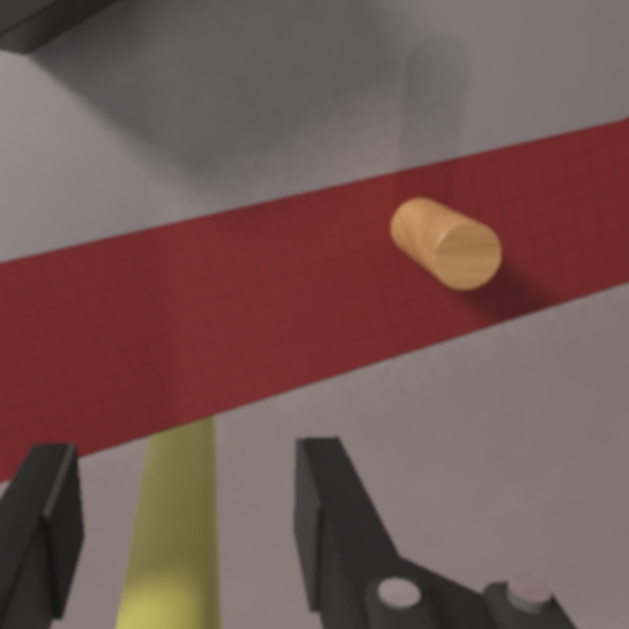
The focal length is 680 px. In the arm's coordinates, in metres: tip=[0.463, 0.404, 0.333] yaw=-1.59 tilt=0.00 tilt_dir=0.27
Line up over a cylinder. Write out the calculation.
Cylinder: pixel (447, 242)
Where the gripper would land: (200, 225)
Error right in the image ≈ 0.109 m
Error up in the image ≈ 0.003 m
Image right, in the arm's axes = (cos(yaw), sin(yaw)) = (cos(-1.59), sin(-1.59)) = (-0.019, -1.000)
Image up, in the arm's axes = (-sin(yaw), cos(yaw)) = (1.000, -0.019)
Move = error right × image right + error up × image up = 0.109 × (-0.019, -1.000) + 0.003 × (1.000, -0.019) = (0.001, -0.109) m
New position = tip + move = (0.463, 0.404) + (0.001, -0.109) = (0.464, 0.295) m
Length of the move = √(0.001² + (-0.109)²) = 0.109 m
Lined up already (within 0.02 m)? 0.109 ≥ 0.02, so no
